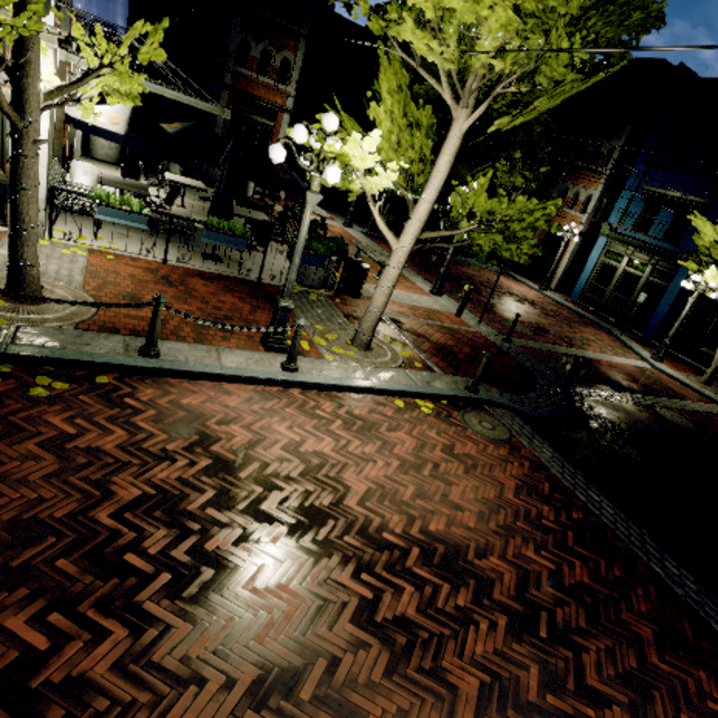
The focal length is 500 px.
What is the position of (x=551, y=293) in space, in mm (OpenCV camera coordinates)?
(10443, -3504, 26266)

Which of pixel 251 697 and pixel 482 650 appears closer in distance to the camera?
pixel 251 697

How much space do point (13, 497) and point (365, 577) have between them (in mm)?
3170

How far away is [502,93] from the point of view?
7811mm

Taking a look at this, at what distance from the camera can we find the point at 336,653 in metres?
3.86

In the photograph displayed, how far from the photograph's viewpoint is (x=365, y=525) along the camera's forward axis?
17.6 feet

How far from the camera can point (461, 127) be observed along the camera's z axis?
25.4ft

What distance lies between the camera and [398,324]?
12.2 metres

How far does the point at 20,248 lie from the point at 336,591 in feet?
20.5

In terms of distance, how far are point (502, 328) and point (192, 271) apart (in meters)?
9.52

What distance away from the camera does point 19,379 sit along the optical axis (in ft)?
19.6

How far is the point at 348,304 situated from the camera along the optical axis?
1245 cm

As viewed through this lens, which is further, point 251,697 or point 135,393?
point 135,393

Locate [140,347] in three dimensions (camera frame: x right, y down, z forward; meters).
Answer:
(-2.98, -0.14, 7.05)

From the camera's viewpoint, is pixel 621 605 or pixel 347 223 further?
pixel 347 223

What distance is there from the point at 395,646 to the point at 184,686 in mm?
1666

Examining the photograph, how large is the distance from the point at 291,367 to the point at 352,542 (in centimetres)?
346

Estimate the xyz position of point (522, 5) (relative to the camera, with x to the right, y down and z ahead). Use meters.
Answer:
(1.89, -4.04, 5.80)

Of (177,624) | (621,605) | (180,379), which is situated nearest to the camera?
(177,624)

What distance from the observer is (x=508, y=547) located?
5702 millimetres

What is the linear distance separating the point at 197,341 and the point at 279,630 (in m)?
5.11

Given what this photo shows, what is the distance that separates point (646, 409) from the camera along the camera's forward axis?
41.5ft

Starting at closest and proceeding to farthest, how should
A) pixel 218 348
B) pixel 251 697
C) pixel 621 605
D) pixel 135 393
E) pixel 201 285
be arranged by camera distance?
pixel 251 697
pixel 621 605
pixel 135 393
pixel 218 348
pixel 201 285
